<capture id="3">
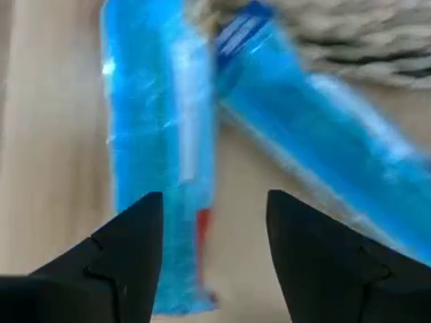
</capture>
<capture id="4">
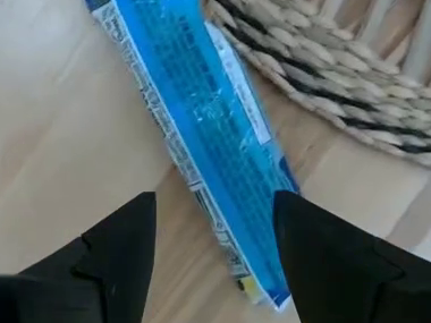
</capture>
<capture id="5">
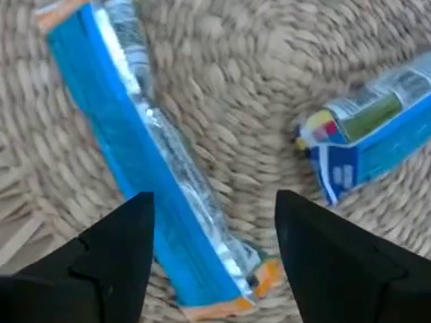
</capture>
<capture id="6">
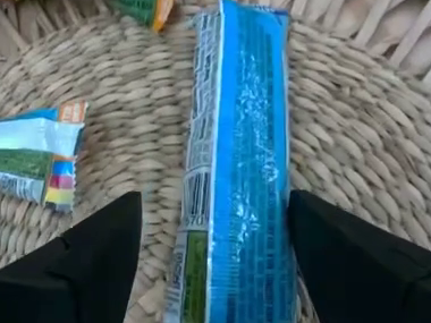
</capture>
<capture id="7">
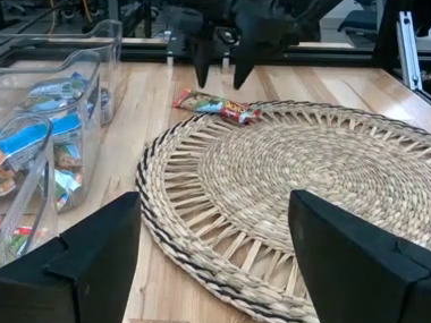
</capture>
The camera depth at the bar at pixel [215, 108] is 50.3cm.
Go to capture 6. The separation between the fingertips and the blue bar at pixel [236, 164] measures 1.5cm.
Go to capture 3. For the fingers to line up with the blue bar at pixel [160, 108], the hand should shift 1.8cm to the left.
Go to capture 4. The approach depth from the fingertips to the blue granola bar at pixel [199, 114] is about 2.4cm.
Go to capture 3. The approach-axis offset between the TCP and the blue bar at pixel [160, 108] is 2.2cm.
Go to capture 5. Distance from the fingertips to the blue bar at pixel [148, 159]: 3.6cm.
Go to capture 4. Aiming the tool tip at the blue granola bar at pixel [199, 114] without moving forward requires 0.5cm to the left and 2.3cm up.
